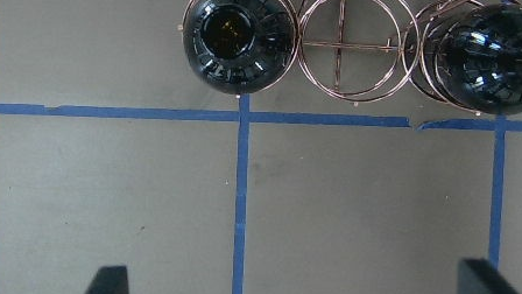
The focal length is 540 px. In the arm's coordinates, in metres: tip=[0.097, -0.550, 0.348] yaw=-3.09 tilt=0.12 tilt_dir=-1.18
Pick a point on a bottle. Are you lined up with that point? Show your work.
Bottle: pixel (494, 57)
Where the gripper would land: (279, 144)
Error right in the image ~ 0.128 m
Error up in the image ~ 0.070 m
Image right, in the arm's axes = (cos(yaw), sin(yaw)) = (cos(-3.09), sin(-3.09)) = (-0.999, -0.052)
Image up, in the arm's axes = (-sin(yaw), cos(yaw)) = (0.052, -0.999)
Move = error right * image right + error up * image up = 0.128 * (-0.999, -0.052) + 0.070 * (0.052, -0.999) = (-0.124, -0.077) m
Target = tip + move = (0.097, -0.550) + (-0.124, -0.077) = (-0.027, -0.627) m
Distance to move = sqrt((-0.124)**2 + (-0.077)**2) = 0.146 m
Lined up (within 0.02 m)? 0.146 >= 0.02, so no
